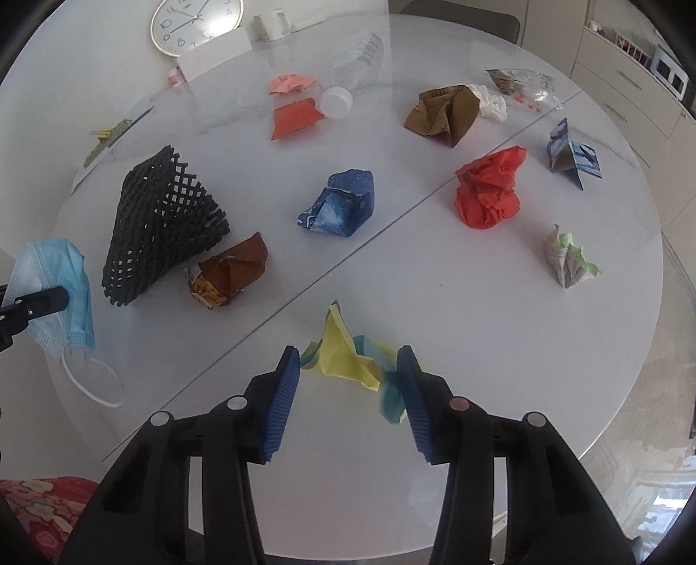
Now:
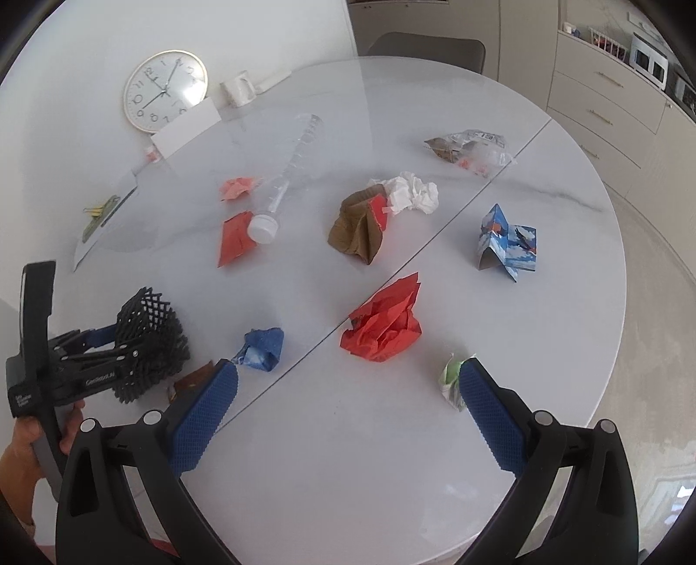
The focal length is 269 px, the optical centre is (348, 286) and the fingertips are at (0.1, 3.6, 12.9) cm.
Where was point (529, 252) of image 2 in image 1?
[594, 163]
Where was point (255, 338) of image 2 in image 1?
[348, 179]
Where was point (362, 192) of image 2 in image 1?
[437, 90]
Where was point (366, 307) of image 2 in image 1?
[479, 161]
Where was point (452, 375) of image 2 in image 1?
[565, 240]
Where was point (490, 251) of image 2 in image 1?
[568, 150]
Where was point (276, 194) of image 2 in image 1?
[351, 74]
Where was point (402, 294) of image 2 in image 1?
[511, 157]
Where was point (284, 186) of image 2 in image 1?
[360, 68]
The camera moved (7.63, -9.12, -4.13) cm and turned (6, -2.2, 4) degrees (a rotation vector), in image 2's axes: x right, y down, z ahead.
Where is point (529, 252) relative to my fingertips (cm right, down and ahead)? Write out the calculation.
Match in image 1: (594, 163)
Lens distortion: too large to triangulate
Depth ≈ 20.3 cm
Right of the camera ≈ 16.6 cm
Down from the camera ≈ -3.1 cm
Offset = (right, down, depth) − fingertips = (16.6, -3.1, 20.3) − (0.1, 3.6, 12.9) = (16.5, -6.7, 7.4) cm
Between the fingers? no
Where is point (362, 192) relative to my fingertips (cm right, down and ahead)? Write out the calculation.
Match in image 1: (437, 90)
Lens distortion: too large to triangulate
Depth ≈ 27.6 cm
Right of the camera ≈ 1.5 cm
Down from the camera ≈ -10.1 cm
Offset = (right, down, depth) − fingertips = (1.5, -10.1, 27.6) − (0.1, 3.6, 12.9) = (1.4, -13.7, 14.7) cm
Between the fingers? no
